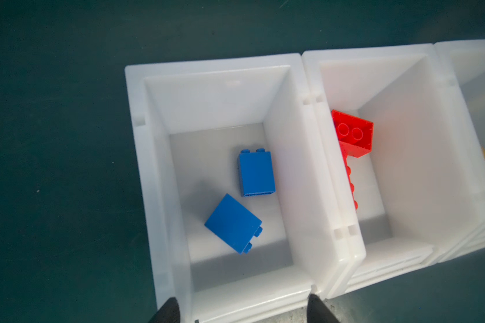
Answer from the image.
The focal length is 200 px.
Operator: Which way is the white plastic bin at (209, 109), left or right of the gripper jaws?
Robot: Hmm, left.
Operator: What is the Euclidean distance from the gripper fingertips to the chunky blue plastic brick at (234, 224)?
Robot: The gap is 7.2 centimetres.
Operator: How much more must the gripper move forward for its fingers to be level with the white plastic bin at (209, 109)?
Robot: 11.5 centimetres in the pointing direction.
